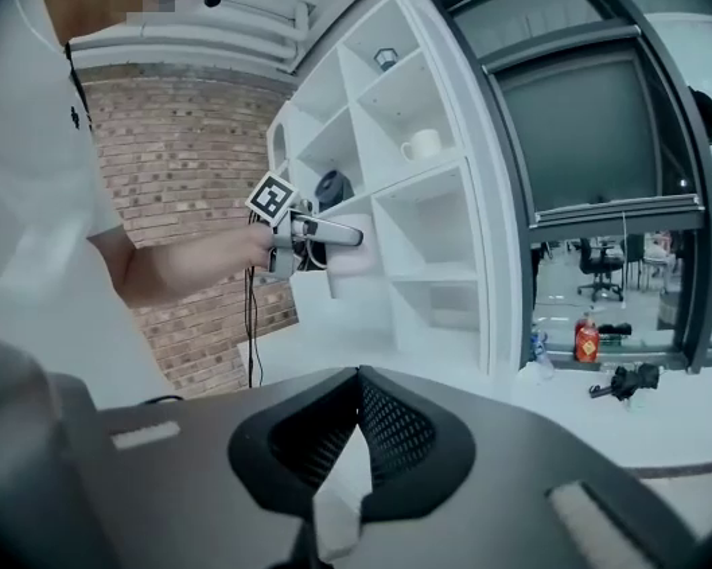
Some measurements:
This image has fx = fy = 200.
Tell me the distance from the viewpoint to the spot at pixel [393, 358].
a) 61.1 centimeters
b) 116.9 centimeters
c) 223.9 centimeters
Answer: a) 61.1 centimeters
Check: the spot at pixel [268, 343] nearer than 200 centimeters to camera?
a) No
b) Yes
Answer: b) Yes
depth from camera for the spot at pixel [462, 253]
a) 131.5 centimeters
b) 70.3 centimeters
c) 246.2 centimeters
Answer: b) 70.3 centimeters
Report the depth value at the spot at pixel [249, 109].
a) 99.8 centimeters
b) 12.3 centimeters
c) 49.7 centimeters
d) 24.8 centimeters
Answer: a) 99.8 centimeters
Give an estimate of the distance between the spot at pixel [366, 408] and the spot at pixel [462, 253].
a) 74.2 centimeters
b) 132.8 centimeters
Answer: a) 74.2 centimeters
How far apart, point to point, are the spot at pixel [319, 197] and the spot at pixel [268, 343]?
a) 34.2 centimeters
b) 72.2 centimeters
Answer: b) 72.2 centimeters
